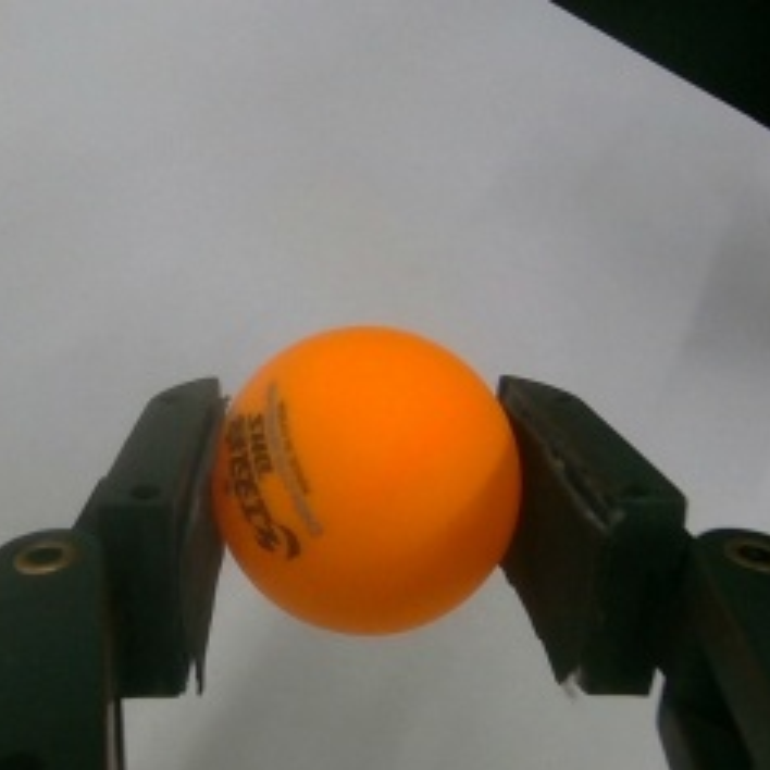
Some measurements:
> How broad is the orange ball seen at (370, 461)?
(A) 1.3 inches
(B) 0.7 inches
A
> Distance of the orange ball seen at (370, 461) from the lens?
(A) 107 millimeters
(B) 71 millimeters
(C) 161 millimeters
B
